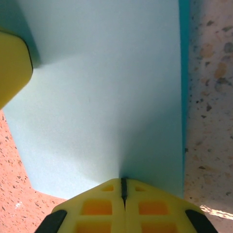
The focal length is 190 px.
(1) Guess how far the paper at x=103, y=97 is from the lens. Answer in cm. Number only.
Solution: 7.6
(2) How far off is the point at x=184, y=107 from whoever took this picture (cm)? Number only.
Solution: 6.4
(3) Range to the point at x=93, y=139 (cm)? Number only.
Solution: 8.8
